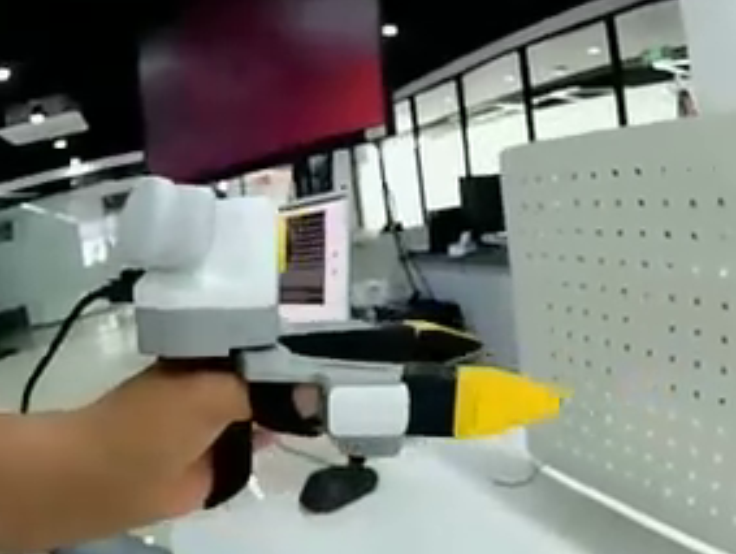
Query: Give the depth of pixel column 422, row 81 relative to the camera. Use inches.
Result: 232.1
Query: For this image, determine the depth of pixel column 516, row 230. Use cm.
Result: 56.8
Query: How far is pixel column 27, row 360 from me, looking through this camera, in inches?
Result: 209.9
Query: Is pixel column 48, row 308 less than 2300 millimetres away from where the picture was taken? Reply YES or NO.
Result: NO
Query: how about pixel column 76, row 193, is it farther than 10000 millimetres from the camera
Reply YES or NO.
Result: NO
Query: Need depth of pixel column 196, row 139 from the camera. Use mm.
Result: 940
